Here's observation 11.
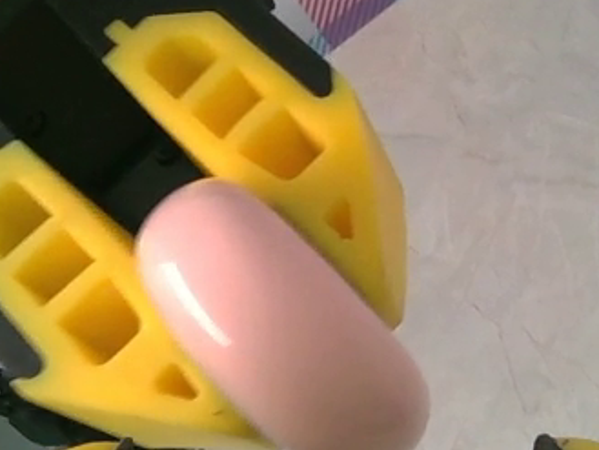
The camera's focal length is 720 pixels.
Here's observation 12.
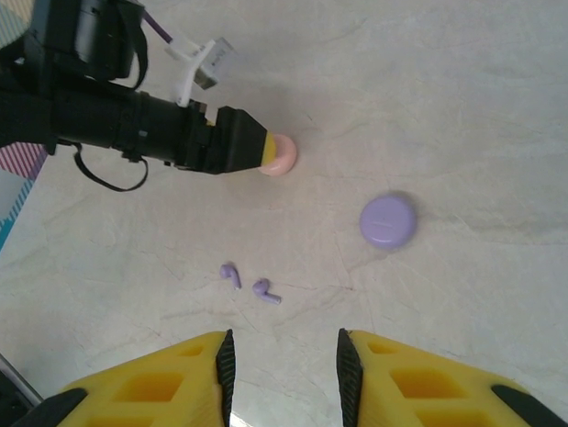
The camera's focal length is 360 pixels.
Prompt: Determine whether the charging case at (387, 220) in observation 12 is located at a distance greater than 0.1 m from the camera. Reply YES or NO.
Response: YES

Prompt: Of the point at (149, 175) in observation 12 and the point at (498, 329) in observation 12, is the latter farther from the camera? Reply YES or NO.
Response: NO

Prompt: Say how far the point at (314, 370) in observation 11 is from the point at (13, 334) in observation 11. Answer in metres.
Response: about 0.05 m

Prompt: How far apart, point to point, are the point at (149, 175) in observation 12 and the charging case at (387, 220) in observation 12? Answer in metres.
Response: about 0.35 m

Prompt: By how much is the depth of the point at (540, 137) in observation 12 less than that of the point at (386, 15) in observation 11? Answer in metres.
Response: 0.40 m

